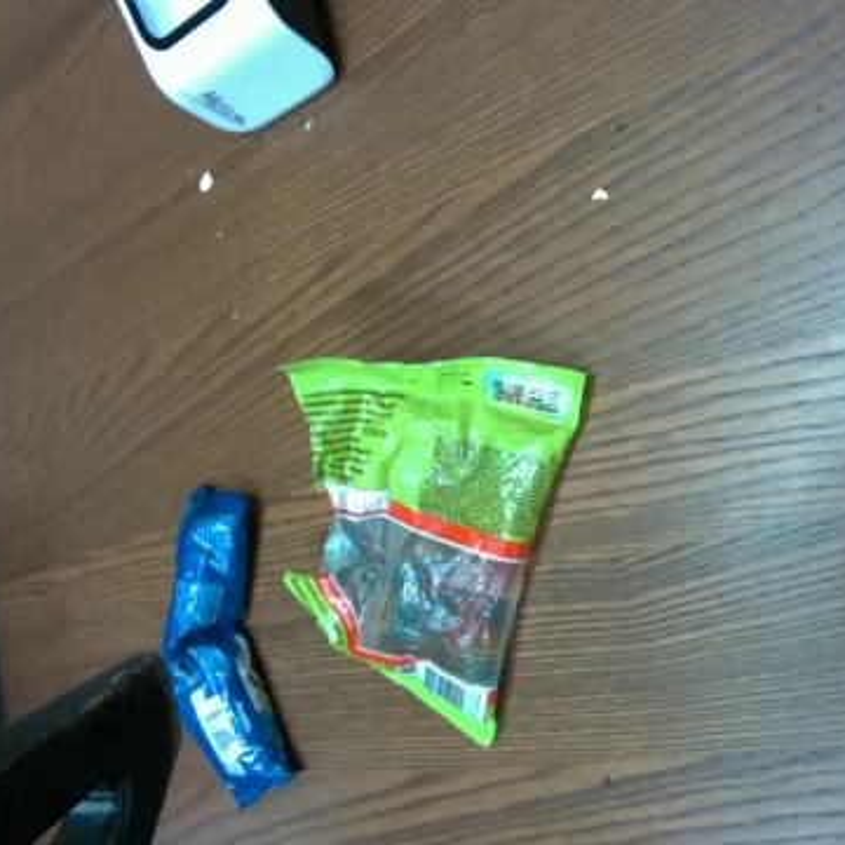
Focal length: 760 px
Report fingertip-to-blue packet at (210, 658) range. 40.8cm.
